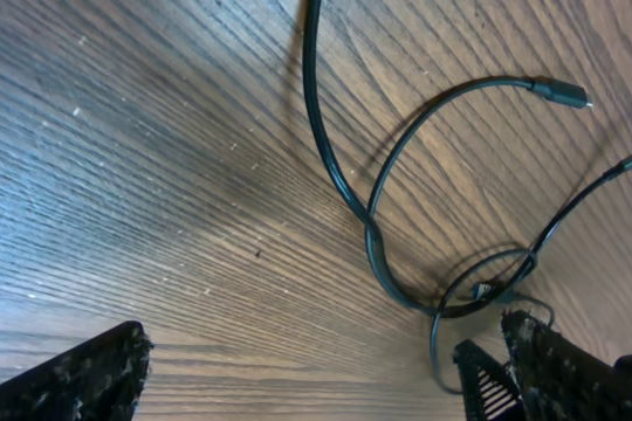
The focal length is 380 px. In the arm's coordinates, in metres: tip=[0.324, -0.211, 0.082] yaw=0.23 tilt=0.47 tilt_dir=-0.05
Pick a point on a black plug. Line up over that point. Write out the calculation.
Black plug: at (558, 91)
Going straight down, the gripper lands at: (241, 182)
Error right in the picture ≈ 0.173 m
Error up in the picture ≈ 0.023 m
Picture right, in the arm's axes = (cos(yaw), sin(yaw)) = (cos(0.23), sin(0.23)) = (0.974, 0.228)
Picture up, in the arm's axes = (-sin(yaw), cos(yaw)) = (-0.228, 0.974)
Move = error right × picture right + error up × picture up = 0.173 × (0.974, 0.228) + 0.023 × (-0.228, 0.974) = (0.163, 0.062) m
Goal = tip + move = (0.324, -0.211) + (0.163, 0.062) = (0.487, -0.149) m
Distance to move = √(0.163² + 0.062²) = 0.174 m
Lined up before the move (within 0.02 m)? 0.174 ≥ 0.02, so no
